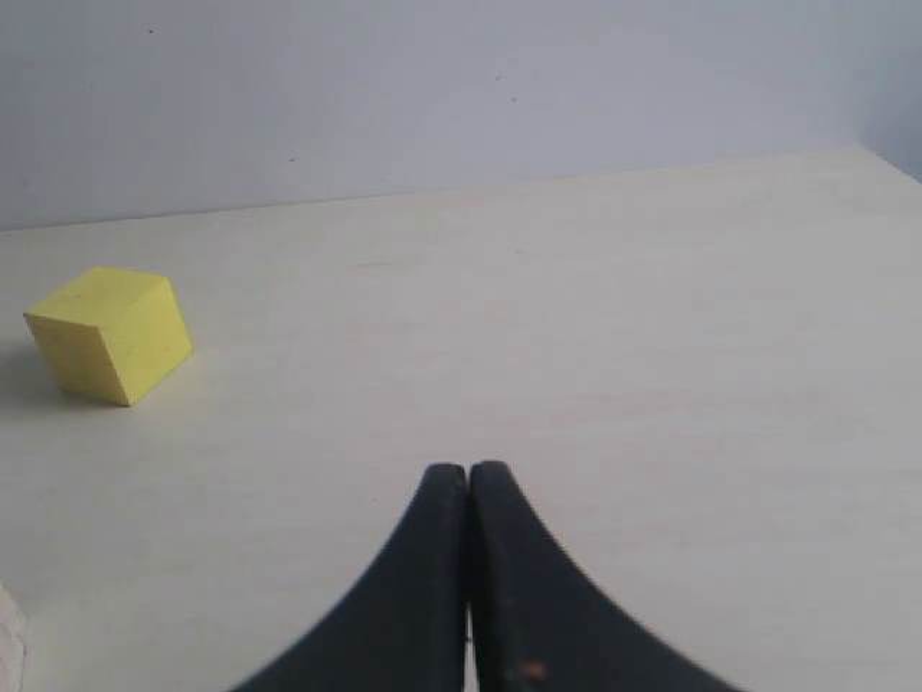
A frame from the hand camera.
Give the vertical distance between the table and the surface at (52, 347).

0.04 m.

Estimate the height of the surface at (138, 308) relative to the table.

0.06 m.

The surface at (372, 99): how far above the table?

0.09 m.

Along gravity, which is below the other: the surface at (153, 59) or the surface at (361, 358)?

The surface at (361, 358).

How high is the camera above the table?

0.27 m.

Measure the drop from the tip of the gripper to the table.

0.18 m.

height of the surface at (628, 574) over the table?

0.00 m.

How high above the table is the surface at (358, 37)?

0.15 m.

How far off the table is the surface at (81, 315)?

0.06 m.

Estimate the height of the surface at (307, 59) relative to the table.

0.13 m.

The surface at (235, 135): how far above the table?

0.07 m.

